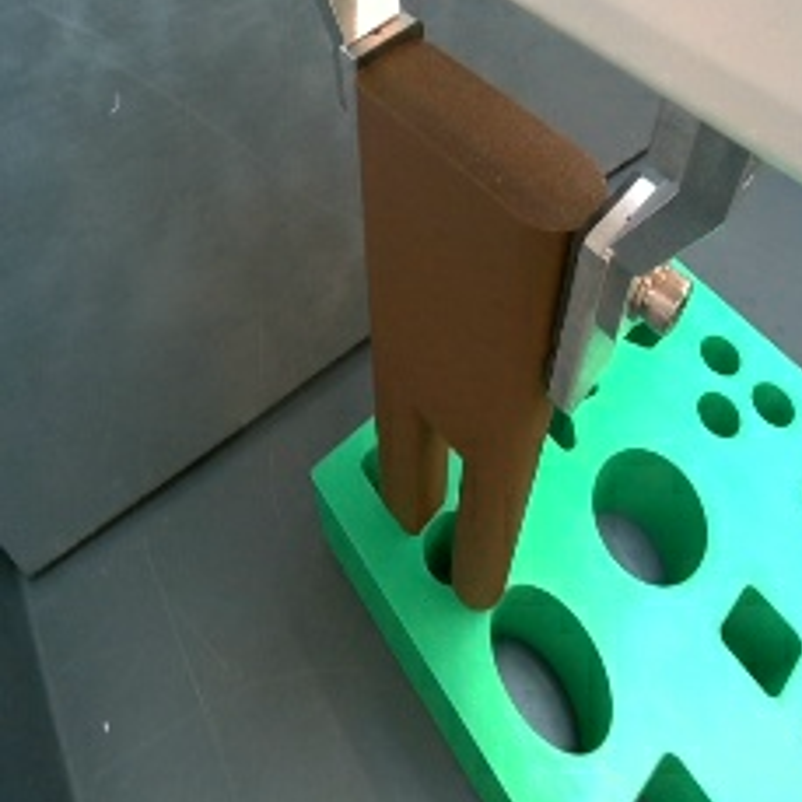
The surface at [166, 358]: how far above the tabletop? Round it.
It's 5 cm up.
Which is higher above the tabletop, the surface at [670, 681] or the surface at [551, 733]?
The surface at [670, 681] is higher.
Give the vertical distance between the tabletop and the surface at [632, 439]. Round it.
It's 5 cm up.
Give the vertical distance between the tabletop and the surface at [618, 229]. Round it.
It's 20 cm up.
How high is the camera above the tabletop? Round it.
The camera is at 27 cm.
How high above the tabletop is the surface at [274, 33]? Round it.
Its height is 13 cm.
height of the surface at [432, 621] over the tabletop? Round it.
It's 5 cm up.
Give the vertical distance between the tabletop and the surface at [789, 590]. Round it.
It's 5 cm up.
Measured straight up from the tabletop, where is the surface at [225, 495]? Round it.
Its height is 0 cm.
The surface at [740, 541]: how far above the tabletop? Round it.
Its height is 5 cm.
